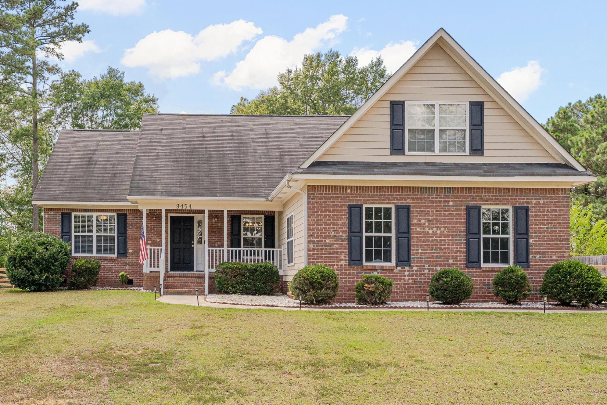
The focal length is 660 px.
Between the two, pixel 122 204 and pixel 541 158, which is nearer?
pixel 541 158

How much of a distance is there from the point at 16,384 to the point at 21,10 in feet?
105

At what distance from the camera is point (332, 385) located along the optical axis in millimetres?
9071

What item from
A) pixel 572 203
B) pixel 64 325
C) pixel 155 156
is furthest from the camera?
pixel 572 203

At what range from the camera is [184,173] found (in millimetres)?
22451

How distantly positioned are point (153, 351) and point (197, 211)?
12.8 m

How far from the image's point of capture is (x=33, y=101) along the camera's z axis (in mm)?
33567

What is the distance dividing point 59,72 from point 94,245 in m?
15.8

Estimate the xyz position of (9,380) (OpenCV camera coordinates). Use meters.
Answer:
(-3.91, 2.36, 9.06)

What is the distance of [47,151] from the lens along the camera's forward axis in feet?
125

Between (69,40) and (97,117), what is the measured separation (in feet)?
24.1

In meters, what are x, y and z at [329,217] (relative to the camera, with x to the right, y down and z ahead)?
(0.69, 0.38, 17.18)

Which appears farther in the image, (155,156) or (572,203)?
(572,203)

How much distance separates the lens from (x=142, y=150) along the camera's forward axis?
78.6ft

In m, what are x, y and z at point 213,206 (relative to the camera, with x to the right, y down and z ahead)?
(-2.87, 0.11, 21.30)

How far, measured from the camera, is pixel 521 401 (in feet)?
27.4

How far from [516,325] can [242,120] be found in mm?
16216

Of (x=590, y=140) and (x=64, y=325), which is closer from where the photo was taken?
(x=64, y=325)

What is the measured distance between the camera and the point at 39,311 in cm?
1585

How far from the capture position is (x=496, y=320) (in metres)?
13.8

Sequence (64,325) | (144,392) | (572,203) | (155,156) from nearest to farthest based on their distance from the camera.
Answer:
(144,392)
(64,325)
(155,156)
(572,203)

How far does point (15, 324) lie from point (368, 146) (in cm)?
944

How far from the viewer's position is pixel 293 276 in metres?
17.5
